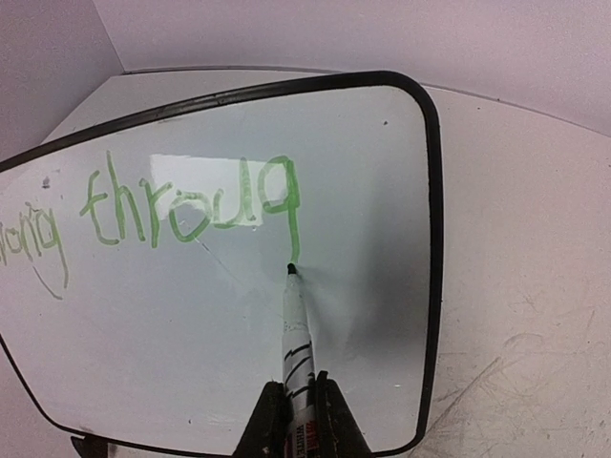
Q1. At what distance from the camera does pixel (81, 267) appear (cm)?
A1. 14.5

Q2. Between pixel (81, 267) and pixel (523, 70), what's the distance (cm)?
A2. 56.7

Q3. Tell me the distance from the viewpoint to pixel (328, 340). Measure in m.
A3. 0.145

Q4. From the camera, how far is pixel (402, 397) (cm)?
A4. 15.4

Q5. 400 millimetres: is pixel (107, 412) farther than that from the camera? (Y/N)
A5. N

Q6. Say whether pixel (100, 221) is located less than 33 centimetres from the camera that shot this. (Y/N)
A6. Y

